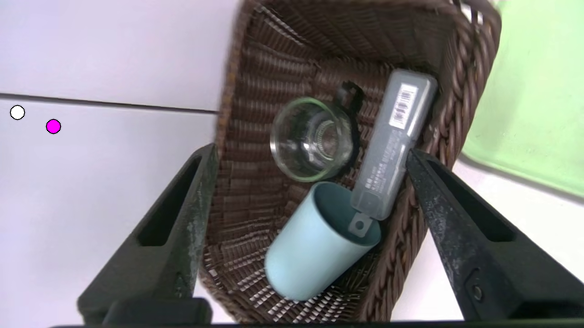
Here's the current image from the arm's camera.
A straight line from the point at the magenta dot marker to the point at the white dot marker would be 1.9 cm long.
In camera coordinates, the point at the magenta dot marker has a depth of 19.3 cm.
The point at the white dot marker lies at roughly 17.9 cm from the camera.
